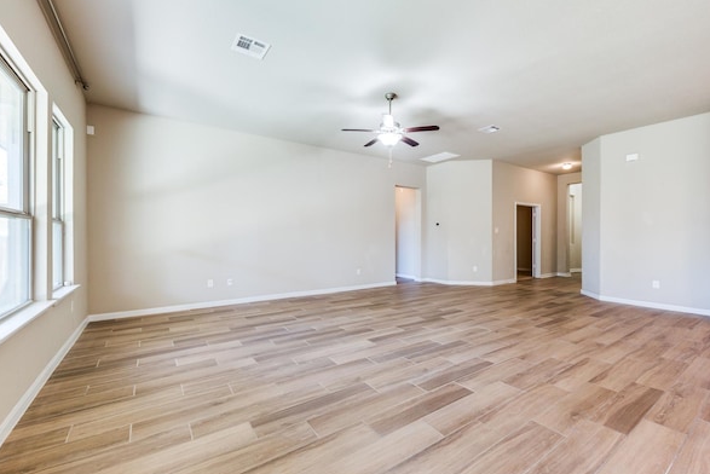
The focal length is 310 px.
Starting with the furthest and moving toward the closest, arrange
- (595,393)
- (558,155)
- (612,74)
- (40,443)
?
1. (558,155)
2. (612,74)
3. (595,393)
4. (40,443)

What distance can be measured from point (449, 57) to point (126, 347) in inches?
175

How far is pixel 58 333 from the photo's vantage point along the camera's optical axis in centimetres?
297

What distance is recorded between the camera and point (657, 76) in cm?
339

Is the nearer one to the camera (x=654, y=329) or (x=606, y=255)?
(x=654, y=329)

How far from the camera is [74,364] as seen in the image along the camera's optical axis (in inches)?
115

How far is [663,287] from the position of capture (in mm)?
4853

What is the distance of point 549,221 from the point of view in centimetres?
856

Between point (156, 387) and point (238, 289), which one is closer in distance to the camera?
point (156, 387)

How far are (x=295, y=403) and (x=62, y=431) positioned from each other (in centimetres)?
136

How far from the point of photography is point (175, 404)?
2.21m

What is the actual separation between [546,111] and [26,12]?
544 centimetres

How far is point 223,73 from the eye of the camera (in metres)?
3.50

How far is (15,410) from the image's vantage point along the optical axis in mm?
1996

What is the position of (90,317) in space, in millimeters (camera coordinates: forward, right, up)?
(4341, -3568, -1086)

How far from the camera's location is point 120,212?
4546 millimetres

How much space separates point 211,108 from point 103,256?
255 cm

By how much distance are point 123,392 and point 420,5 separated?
3.71 m

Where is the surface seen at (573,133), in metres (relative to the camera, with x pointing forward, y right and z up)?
(5.31, 3.80, 1.79)

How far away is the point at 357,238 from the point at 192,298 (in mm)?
3315

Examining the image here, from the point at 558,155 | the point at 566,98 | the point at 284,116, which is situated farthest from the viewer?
the point at 558,155

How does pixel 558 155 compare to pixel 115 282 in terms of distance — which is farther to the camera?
pixel 558 155

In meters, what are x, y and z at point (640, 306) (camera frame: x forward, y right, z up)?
(5.00, 4.70, -1.14)
